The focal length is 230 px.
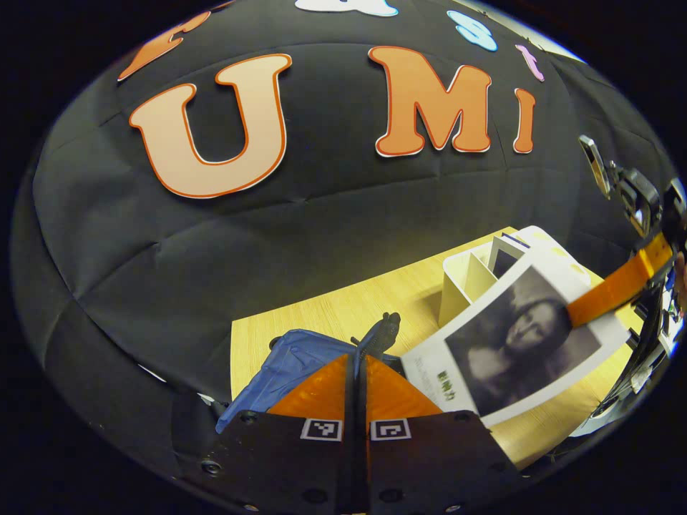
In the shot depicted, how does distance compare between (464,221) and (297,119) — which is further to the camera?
(464,221)

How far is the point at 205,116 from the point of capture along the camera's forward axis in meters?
0.28

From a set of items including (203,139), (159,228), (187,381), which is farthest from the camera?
(187,381)

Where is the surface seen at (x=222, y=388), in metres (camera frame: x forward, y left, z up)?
(0.662, 0.480, -0.572)

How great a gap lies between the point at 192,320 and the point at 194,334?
0.191ft

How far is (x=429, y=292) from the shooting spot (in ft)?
1.99

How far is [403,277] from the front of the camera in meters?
0.68

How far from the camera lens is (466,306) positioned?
1.228 feet

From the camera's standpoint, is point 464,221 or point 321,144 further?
point 464,221

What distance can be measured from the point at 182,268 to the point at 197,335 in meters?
0.27

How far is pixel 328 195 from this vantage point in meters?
0.47

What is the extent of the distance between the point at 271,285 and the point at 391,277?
14.04 inches

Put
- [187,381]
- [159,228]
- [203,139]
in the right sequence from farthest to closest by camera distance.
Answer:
1. [187,381]
2. [159,228]
3. [203,139]

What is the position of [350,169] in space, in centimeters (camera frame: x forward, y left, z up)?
(43.9, -1.3, 20.7)

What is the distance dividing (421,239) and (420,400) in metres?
0.62

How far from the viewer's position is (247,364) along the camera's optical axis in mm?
505

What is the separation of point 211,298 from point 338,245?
15.35 inches

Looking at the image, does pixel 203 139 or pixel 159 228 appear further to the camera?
pixel 159 228

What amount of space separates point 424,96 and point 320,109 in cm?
22.0

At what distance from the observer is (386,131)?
0.39 metres

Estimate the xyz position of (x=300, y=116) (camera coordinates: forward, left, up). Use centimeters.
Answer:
(32.9, 7.7, 28.5)

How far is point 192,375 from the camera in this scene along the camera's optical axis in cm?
56.2

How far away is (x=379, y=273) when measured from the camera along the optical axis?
2.283 ft
